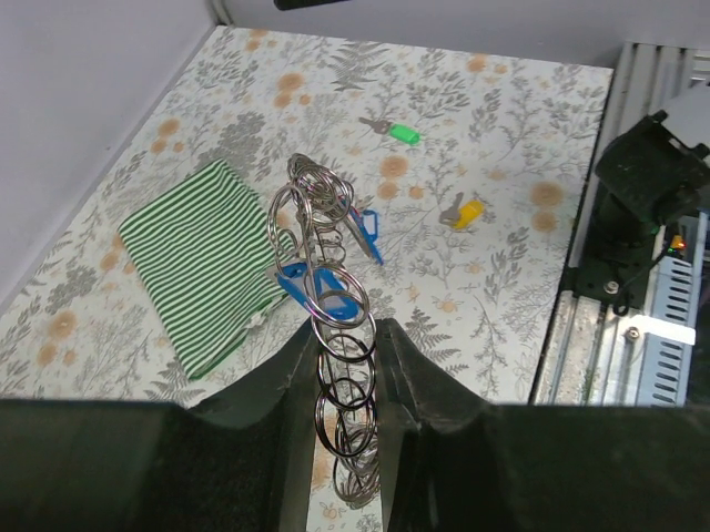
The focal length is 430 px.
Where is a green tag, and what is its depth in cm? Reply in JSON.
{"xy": [401, 132], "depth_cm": 62.6}
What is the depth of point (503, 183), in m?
0.559
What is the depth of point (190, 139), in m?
0.706
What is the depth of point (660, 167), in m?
0.373
